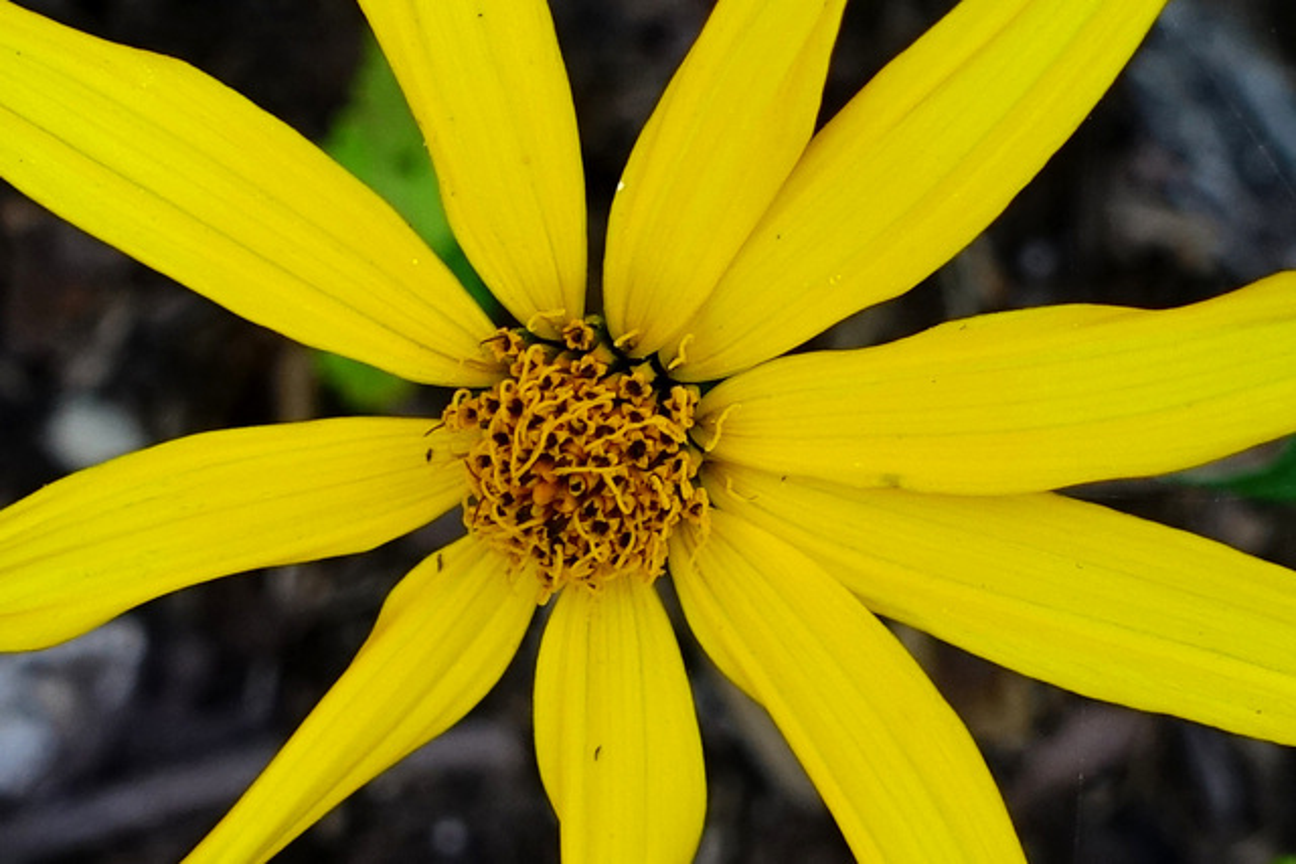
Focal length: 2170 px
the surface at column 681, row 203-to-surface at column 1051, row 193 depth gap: 4.1 centimetres
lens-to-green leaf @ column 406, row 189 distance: 12.7 centimetres
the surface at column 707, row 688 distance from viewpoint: 14.0 centimetres
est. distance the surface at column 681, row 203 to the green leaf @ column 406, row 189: 3.3 centimetres
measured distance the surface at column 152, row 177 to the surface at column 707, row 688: 5.8 centimetres
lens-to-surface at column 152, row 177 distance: 9.6 centimetres
